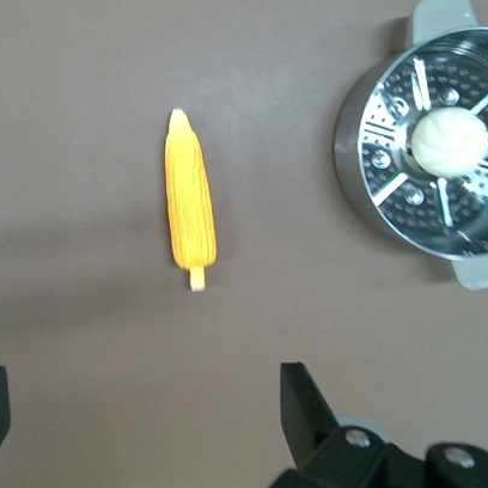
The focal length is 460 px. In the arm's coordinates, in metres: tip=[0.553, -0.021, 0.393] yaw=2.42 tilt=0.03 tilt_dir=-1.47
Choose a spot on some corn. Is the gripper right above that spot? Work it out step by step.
Corn: at (190, 213)
Going straight down, the gripper lands at: (171, 224)
Gap right in the picture: about 0.021 m
Gap up in the picture: about 0.014 m
Picture right, in the arm's axes = (cos(yaw), sin(yaw)) = (cos(2.42), sin(2.42)) = (-0.751, 0.661)
Picture up, in the arm's axes = (-sin(yaw), cos(yaw)) = (-0.661, -0.751)
Move = gap right * picture right + gap up * picture up = 0.021 * (-0.751, 0.661) + 0.014 * (-0.661, -0.751) = (-0.025, 0.003) m
Goal = tip + move = (0.553, -0.021) + (-0.025, 0.003) = (0.528, -0.018) m
Distance to move = sqrt((-0.025)^2 + 0.003^2) = 0.025 m
Lined up (within 0.02 m)? 0.025 >= 0.02, so no
